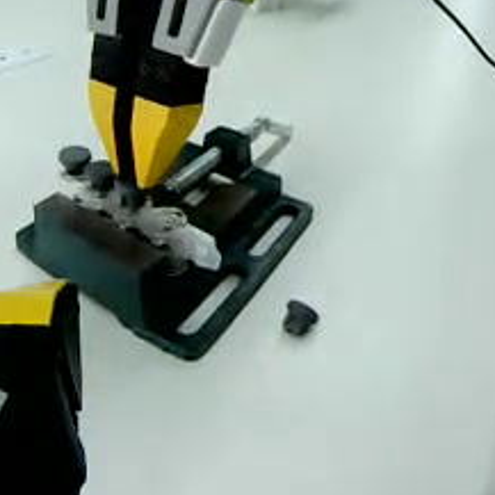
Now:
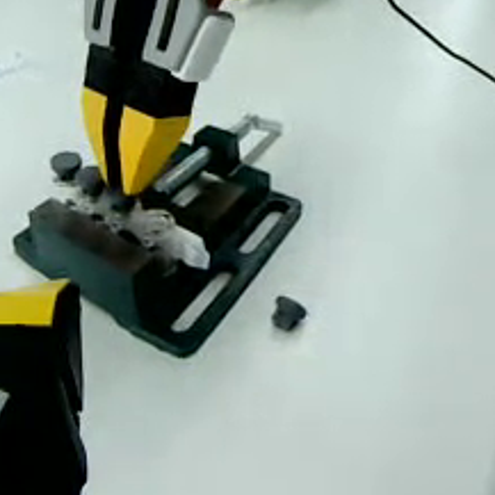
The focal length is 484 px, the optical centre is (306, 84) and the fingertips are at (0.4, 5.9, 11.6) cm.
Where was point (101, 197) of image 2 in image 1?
[111, 191]
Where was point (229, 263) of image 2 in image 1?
[238, 266]
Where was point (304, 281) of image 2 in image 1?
[315, 286]
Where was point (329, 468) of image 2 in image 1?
[338, 475]
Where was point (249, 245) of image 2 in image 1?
[259, 248]
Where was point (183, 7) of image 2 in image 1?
out of view
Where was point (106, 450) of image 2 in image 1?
[105, 451]
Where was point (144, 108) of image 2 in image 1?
[157, 96]
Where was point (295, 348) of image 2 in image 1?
[304, 353]
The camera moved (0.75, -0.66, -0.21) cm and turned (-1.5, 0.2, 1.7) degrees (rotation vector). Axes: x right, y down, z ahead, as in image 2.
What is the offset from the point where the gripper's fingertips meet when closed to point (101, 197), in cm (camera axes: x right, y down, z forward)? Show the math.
In image 1: (111, 191)
Lens distortion: large, but it mostly cancels out here
With the camera's turn undone = (111, 191) rotated by (1.5, -0.2, -1.7) degrees = (113, 184)
Shift in y = 184 − 197 = -13 px
Pixels from centre = 184 − 84 = 100 px
Depth = (focal length × move down − pixels from centre × move ahead) ÷ shift = (484 × (-0.66) − 100 × (-0.21)) ÷ (-13) = (-319.44 − (-21)) ÷ (-13) = -298.44 ÷ (-13) = 23.0 cm
Right of the camera ≈ -10.5 cm
Down from the camera ≈ 5.8 cm
Offset = (right, down, depth) − fingertips = (-10.5, 5.8, 23.0) − (0.4, 5.9, 11.6) = (-10.9, -0.1, 11.4) cm
Is that point where the fingertips would close? no
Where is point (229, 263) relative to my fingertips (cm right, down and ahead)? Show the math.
In image 1: (238, 266)
Lens distortion: large, but it mostly cancels out here
With the camera's turn undone = (238, 266) rotated by (1.5, -0.2, -1.7) degrees = (242, 254)
Shift in x = 242 − 229 = 13 px
Pixels from centre = 242 − 306 = -64 px
Depth = (focal length × move right − pixels from centre × move ahead) ÷ shift = (484 × 0.75 − (-64) × (-0.21)) ÷ 13 = (363 − 13.44) ÷ 13 = 349.56 ÷ 13 = 26.9 cm
Right of the camera ≈ -4.5 cm
Down from the camera ≈ 10.6 cm
Offset = (right, down, depth) − fingertips = (-4.5, 10.6, 26.9) − (0.4, 5.9, 11.6) = (-4.9, 4.7, 15.3) cm
Is that point where the fingertips would close? no
